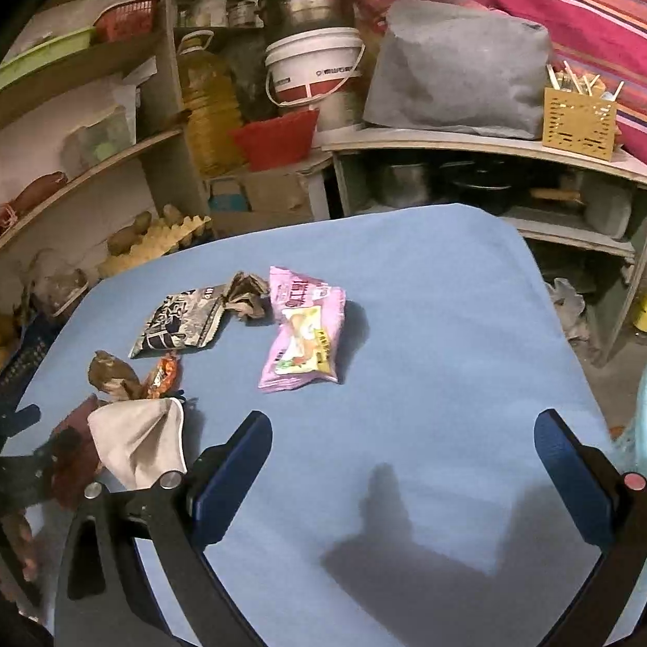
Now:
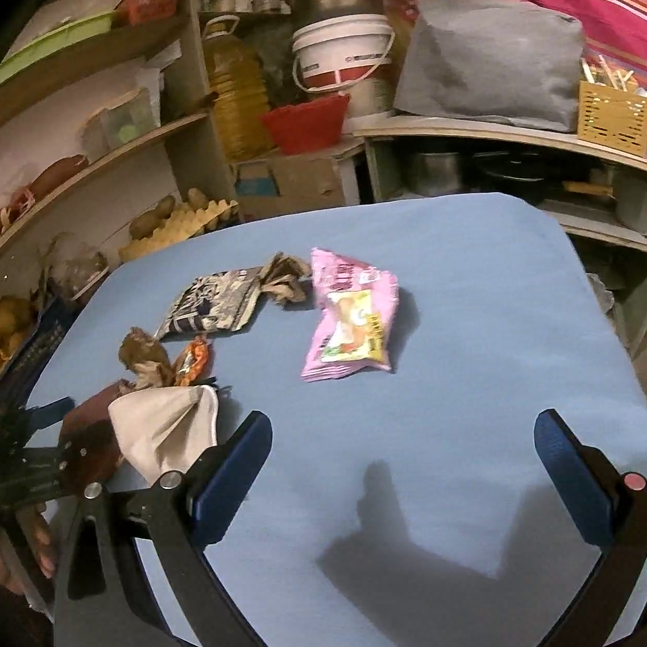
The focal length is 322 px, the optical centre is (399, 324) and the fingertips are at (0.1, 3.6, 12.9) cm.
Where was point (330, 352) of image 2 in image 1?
[283, 365]
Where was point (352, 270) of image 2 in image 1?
[306, 287]
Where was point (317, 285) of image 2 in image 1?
[273, 302]
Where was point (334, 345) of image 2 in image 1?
[287, 358]
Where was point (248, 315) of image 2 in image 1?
[213, 332]
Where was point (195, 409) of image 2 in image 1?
[164, 420]
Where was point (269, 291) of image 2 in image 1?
[232, 309]
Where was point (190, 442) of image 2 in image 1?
[160, 450]
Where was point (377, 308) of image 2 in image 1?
[326, 323]
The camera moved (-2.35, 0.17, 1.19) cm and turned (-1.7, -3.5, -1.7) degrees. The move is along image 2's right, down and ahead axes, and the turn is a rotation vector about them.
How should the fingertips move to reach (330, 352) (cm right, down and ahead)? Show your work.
Same point in image 1: (283, 365)
Lens distortion: too large to triangulate
Depth by eye ≈ 21.1 cm
Right of the camera = (x - centre x) × depth / focal length = (330 - 399) × 21.1 / 322 = -4.5 cm
Down from the camera = (y - centre y) × depth / focal length = (352 - 324) × 21.1 / 322 = 1.8 cm
Offset = (right, down, depth) - fingertips = (-4.5, 1.8, 21.1) - (0.1, 3.6, 12.9) = (-4.6, -1.8, 8.2) cm
Would the fingertips close on that exact spot? no
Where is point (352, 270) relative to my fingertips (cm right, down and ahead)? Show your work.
Same point in image 1: (306, 287)
Lens distortion: too large to triangulate
Depth by eye ≈ 25.5 cm
Right of the camera = (x - centre x) × depth / focal length = (352 - 399) × 25.5 / 322 = -3.7 cm
Down from the camera = (y - centre y) × depth / focal length = (270 - 324) × 25.5 / 322 = -4.3 cm
Offset = (right, down, depth) - fingertips = (-3.7, -4.3, 25.5) - (0.1, 3.6, 12.9) = (-3.8, -7.9, 12.6) cm
Would the fingertips close on that exact spot? no
